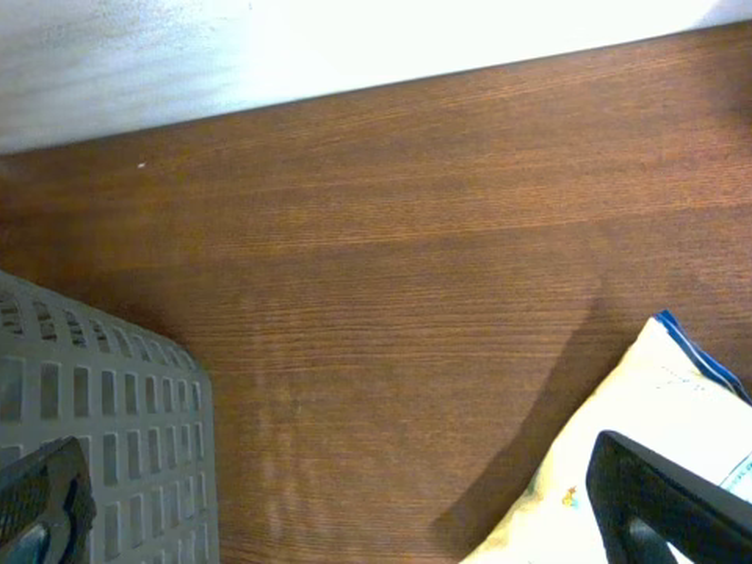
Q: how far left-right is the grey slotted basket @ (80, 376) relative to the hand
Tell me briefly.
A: That's 5.9 in to the left.
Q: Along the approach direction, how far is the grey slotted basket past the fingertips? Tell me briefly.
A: Roughly 6.6 in ahead of the tips.
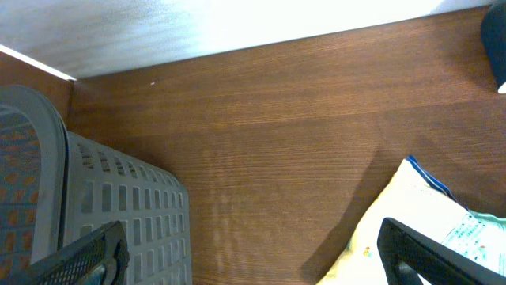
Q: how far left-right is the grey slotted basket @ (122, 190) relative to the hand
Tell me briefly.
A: That's 5.7 in to the left.
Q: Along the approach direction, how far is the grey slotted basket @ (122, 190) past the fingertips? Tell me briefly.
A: Roughly 6.3 in ahead of the tips.
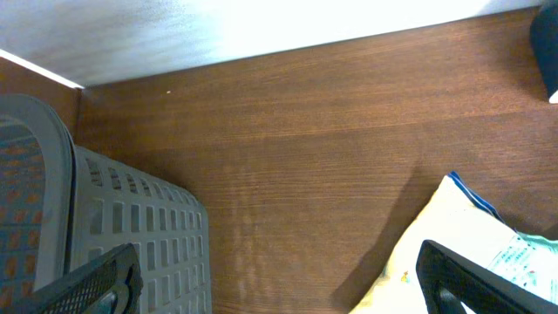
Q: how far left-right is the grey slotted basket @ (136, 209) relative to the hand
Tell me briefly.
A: That's 5.9 in to the left.
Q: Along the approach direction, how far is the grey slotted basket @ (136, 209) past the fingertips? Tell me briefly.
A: Roughly 6.6 in ahead of the tips.
